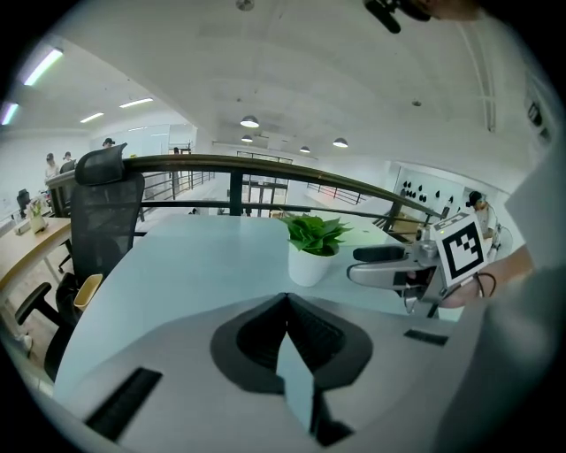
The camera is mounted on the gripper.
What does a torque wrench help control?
How tightly a fastener is turned
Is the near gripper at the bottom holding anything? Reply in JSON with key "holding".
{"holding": null}
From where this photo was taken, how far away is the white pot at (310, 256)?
Roughly 8.8 in from the viewpoint.
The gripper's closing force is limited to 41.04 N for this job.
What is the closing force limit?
41.04 N
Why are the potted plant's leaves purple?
The potted plant's leaves are green, not purple.
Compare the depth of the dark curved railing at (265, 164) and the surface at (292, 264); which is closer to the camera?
The surface at (292, 264) is nearer the lens.
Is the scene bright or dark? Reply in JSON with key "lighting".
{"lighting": "bright"}
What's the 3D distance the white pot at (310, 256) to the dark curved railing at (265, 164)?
Approximately 20.5 in.
